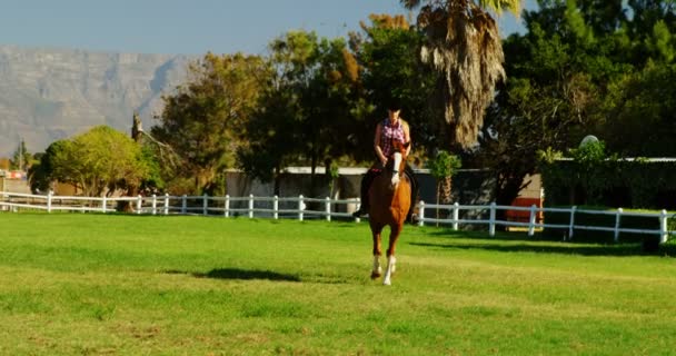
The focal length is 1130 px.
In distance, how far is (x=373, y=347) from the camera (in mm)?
11219

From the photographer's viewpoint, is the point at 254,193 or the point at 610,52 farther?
the point at 254,193

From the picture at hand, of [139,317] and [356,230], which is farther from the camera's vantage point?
[356,230]

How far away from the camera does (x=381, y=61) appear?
2383 inches

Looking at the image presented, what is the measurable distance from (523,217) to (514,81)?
7190 mm

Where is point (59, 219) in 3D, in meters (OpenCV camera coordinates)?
(-10.79, 1.62, 43.88)

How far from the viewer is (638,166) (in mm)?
38344

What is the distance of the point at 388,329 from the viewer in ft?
40.6

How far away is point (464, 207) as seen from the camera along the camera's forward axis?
131 feet

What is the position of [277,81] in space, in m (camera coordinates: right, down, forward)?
(-3.72, -5.91, 69.56)

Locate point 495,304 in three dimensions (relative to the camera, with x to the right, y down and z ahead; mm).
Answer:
(2080, 1668, 14969)

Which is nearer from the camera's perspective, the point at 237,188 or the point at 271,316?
the point at 271,316

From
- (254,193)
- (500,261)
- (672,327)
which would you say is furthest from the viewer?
(254,193)

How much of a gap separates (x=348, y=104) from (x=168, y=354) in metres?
52.0

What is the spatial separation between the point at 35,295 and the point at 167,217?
1300 inches

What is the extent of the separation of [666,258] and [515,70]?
31.7 meters

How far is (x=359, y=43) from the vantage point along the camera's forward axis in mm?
67062

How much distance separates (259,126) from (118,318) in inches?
2121

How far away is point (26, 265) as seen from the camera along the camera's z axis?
65.5 feet

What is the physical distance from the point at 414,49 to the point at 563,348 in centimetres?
4797

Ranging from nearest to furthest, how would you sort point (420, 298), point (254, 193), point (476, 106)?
1. point (420, 298)
2. point (476, 106)
3. point (254, 193)

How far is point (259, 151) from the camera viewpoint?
219ft

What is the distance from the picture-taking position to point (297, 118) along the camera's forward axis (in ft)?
212
